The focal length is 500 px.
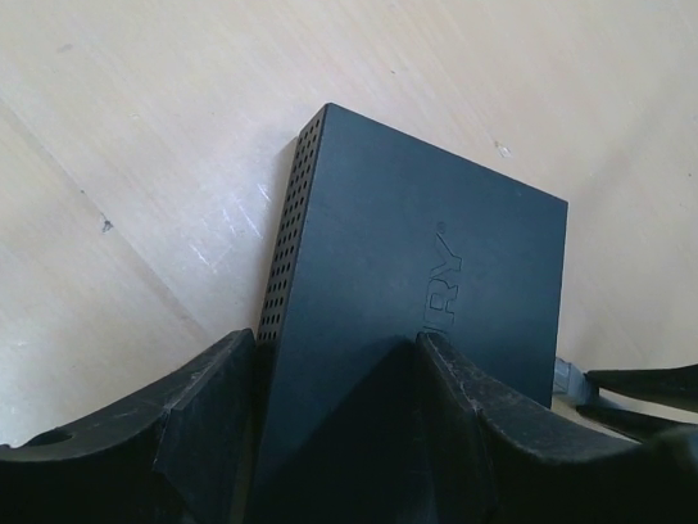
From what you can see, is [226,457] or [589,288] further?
[589,288]

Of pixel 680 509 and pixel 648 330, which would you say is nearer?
pixel 680 509

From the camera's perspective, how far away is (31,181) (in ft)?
0.444

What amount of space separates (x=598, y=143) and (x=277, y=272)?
6.81 inches

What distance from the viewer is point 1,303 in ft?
0.420

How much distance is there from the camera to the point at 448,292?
0.150 metres

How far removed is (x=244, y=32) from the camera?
168 mm

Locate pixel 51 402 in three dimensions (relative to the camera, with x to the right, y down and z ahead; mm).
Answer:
(-77, 37, 129)

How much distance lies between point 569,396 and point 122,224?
0.165 m

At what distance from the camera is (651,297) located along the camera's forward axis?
235mm

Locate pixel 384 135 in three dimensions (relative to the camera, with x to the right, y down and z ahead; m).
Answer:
(0.011, -0.037, 0.151)

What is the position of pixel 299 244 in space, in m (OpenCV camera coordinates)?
(-0.013, -0.005, 0.136)

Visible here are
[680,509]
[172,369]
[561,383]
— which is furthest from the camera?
[561,383]

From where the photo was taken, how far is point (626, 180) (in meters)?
0.240

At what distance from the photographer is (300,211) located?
0.141m

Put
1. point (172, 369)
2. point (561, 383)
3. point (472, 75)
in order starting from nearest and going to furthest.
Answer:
1. point (172, 369)
2. point (561, 383)
3. point (472, 75)

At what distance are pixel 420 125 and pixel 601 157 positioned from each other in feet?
0.328

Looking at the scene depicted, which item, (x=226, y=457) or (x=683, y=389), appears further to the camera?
(x=683, y=389)

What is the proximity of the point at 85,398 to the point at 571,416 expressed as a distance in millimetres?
174

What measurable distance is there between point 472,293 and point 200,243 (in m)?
0.084

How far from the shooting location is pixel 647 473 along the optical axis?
3.8 cm

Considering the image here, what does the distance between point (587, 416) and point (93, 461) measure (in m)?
0.180

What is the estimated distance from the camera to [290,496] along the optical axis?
12.4cm
